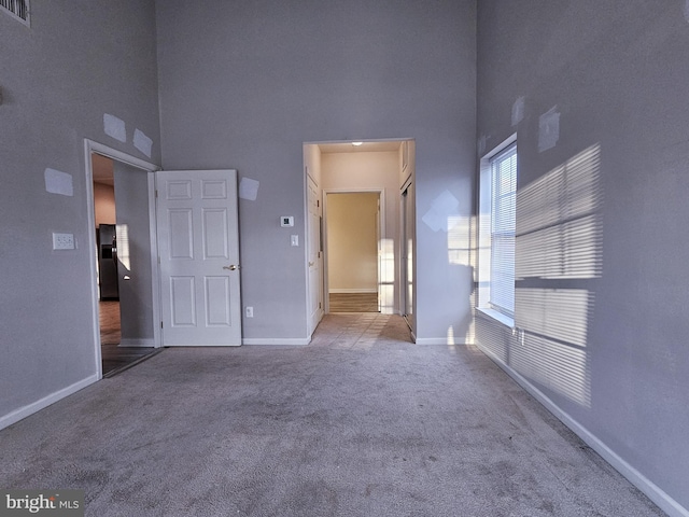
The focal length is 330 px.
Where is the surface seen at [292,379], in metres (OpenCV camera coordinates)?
(-0.45, 1.03, 2.82)

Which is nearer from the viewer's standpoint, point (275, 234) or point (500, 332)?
point (500, 332)

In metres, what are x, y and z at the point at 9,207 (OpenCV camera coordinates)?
(-2.20, -0.34, 2.18)

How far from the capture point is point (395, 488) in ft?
5.03

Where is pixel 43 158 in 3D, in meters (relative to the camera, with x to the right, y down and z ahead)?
(-2.19, -0.72, 2.41)

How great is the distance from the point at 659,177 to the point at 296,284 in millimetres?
3103

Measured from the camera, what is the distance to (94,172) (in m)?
6.25

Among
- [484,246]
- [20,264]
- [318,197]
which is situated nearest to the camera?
[20,264]

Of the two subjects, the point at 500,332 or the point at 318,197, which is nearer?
the point at 500,332

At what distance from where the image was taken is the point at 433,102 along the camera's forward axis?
3.59 metres

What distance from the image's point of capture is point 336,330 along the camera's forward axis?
177 inches

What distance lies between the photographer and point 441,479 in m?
1.59

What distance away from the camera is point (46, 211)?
243 cm

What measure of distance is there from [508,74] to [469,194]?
46.5 inches

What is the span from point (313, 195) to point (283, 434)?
311cm

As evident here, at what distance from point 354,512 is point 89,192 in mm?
3069

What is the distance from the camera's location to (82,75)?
2.74 metres

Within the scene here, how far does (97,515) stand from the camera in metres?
1.39

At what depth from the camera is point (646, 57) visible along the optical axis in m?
1.48

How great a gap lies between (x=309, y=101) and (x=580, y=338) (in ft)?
10.9

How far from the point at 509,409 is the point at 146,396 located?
2651mm

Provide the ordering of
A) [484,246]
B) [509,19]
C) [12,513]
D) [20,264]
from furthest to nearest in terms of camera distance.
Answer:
[484,246] → [509,19] → [20,264] → [12,513]

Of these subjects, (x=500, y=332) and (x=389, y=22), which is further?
(x=389, y=22)
